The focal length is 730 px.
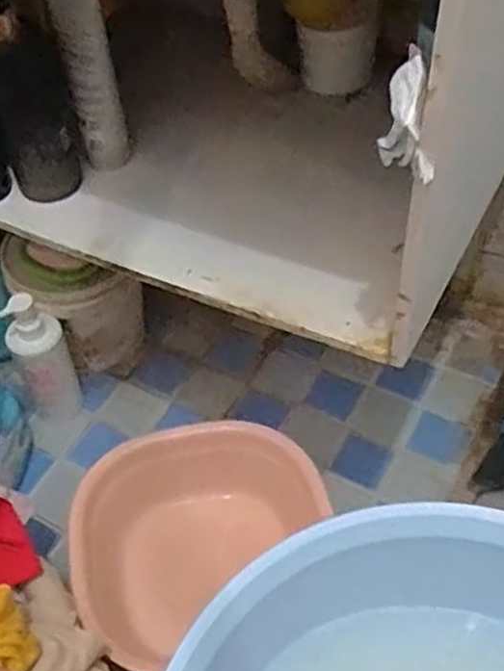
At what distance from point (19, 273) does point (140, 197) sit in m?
0.26

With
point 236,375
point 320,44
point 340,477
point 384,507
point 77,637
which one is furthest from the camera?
point 236,375

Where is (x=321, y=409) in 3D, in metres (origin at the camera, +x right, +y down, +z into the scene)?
(0.094, 0.102, 0.991)

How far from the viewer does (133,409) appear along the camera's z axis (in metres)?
1.00

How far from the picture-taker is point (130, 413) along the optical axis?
1.00m

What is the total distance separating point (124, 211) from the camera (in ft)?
2.47

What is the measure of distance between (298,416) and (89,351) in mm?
297

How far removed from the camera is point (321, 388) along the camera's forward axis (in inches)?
39.73

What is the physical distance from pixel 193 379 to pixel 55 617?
1.378ft

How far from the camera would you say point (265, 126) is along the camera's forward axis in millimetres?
814

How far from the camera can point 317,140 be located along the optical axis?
2.600ft

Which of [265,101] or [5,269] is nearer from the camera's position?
[265,101]

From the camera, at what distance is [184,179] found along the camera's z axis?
80.0cm

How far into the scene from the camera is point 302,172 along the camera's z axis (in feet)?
2.57

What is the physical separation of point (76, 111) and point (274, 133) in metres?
0.21

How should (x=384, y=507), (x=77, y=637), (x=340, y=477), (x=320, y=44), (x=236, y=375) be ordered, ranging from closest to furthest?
(x=384, y=507), (x=77, y=637), (x=320, y=44), (x=340, y=477), (x=236, y=375)

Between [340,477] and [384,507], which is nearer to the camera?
[384,507]

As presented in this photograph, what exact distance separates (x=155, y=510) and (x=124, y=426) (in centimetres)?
19.0

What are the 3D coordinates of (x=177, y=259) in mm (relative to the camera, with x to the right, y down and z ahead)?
(-71, -72, 691)

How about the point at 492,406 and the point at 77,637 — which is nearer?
the point at 77,637

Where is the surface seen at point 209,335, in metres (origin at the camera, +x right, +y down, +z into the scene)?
(-0.061, 0.000, 1.034)

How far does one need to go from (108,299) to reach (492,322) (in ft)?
1.85

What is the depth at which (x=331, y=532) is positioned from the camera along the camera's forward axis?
525mm
